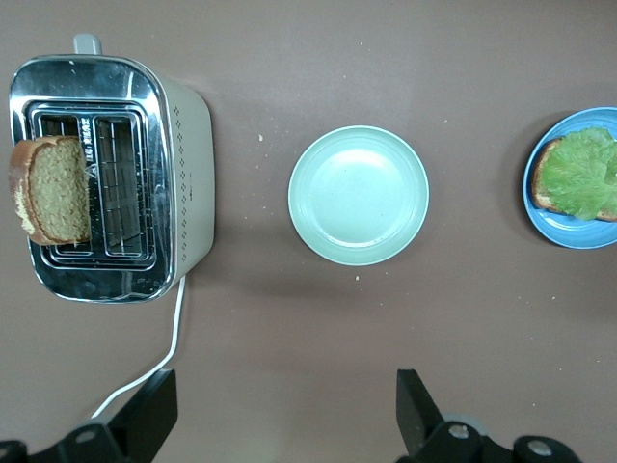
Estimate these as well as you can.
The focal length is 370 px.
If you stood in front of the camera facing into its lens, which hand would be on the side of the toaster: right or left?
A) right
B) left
A) right
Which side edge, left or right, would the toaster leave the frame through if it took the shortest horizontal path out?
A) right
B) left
B) left
